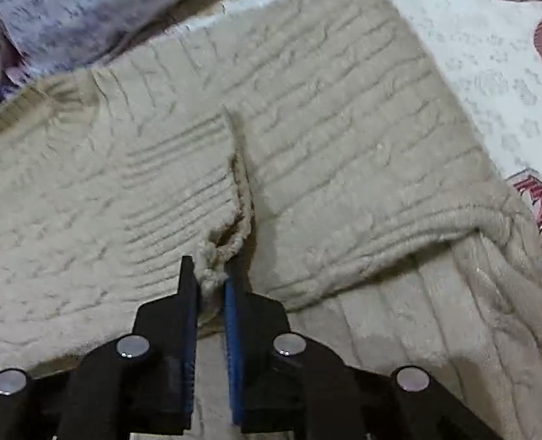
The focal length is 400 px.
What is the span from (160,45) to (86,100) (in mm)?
56

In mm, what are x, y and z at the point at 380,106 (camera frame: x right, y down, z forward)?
(39, -38, 131)

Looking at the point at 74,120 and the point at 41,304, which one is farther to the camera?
the point at 74,120

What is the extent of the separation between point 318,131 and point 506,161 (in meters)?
0.073

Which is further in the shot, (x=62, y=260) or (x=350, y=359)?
(x=62, y=260)

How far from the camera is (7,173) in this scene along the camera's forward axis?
0.220 metres

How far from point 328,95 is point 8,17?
0.734 ft

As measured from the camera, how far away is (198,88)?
7.08 inches

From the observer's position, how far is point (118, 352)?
7.5cm

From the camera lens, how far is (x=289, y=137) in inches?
5.71

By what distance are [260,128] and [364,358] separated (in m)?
0.092

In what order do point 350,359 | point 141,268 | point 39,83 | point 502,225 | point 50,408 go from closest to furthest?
point 50,408, point 502,225, point 350,359, point 141,268, point 39,83

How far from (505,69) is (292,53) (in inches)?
3.72

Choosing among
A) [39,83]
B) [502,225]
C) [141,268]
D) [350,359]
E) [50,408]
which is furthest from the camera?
[39,83]

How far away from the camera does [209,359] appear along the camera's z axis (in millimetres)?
130

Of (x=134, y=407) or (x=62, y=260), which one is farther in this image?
(x=62, y=260)

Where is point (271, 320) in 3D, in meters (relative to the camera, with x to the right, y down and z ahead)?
(0.001, 0.024, 0.095)

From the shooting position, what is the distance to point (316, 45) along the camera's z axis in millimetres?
154

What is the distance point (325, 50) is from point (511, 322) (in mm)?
121

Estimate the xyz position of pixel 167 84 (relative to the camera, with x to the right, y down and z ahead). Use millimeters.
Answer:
(-53, -70, 192)

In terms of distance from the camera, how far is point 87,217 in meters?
0.168

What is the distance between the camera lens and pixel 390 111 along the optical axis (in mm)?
129

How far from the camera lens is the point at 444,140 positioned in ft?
0.373
